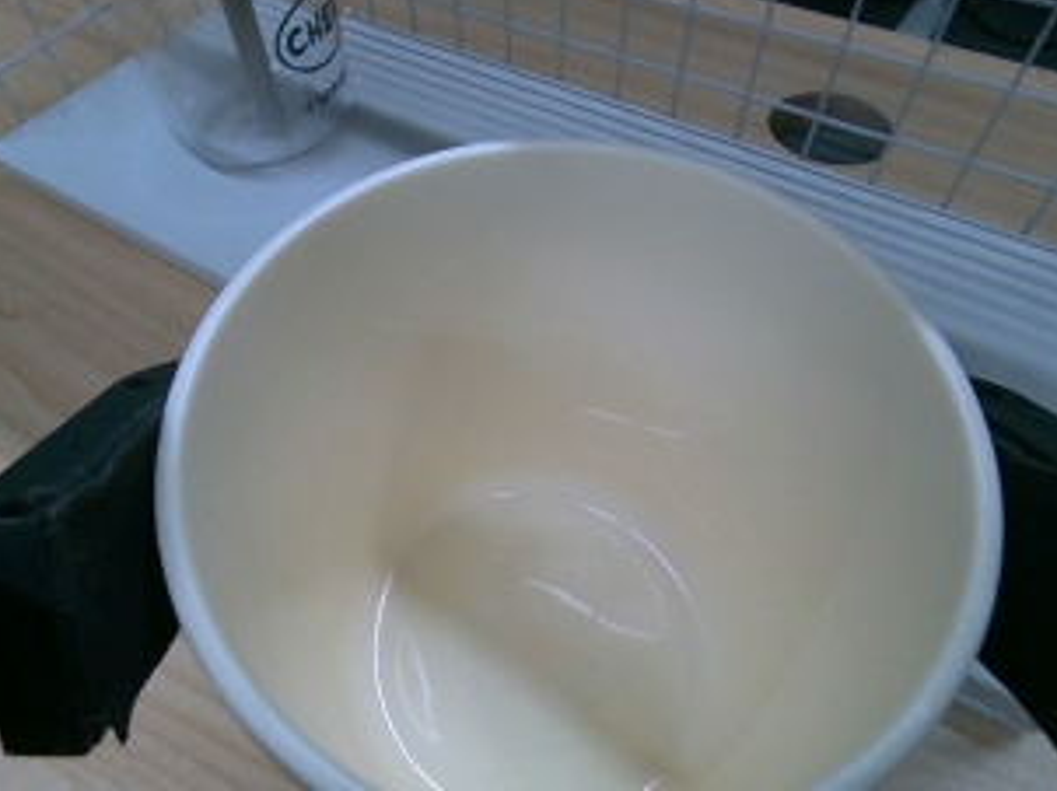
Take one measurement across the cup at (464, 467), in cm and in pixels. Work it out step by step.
Real size ~ 7.9 cm
Edge pixels: (159, 467), (995, 467)
Apparent size = 995 - 159 = 836 px
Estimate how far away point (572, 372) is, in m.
0.121
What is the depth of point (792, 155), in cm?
29.4
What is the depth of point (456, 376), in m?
0.118
